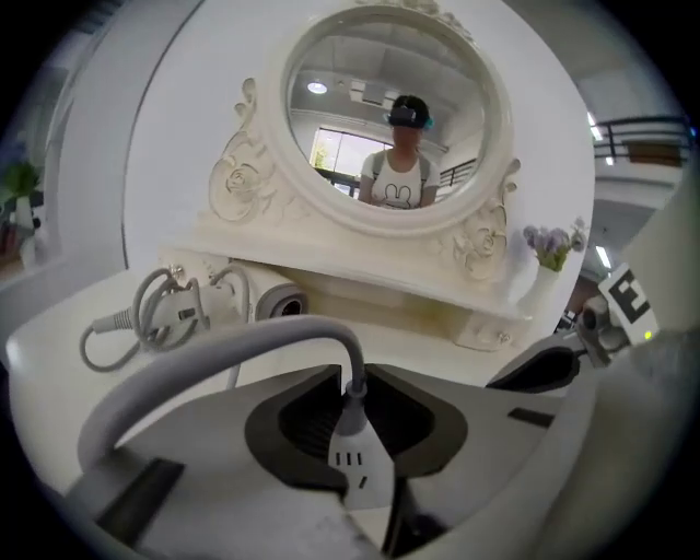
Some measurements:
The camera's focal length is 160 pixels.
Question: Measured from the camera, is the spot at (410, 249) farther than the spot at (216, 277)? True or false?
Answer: true

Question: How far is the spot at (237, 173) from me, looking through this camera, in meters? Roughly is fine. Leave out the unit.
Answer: 0.24

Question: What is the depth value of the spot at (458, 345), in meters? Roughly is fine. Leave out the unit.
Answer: 0.26

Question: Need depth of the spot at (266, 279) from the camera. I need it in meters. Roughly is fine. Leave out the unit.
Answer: 0.18

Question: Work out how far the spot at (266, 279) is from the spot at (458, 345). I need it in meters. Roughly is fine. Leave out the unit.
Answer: 0.33

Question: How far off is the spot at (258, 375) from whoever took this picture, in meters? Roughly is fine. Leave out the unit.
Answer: 0.13

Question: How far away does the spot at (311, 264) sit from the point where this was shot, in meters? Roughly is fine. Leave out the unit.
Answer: 0.20

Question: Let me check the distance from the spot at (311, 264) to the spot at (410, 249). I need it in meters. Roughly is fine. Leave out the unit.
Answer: 0.21

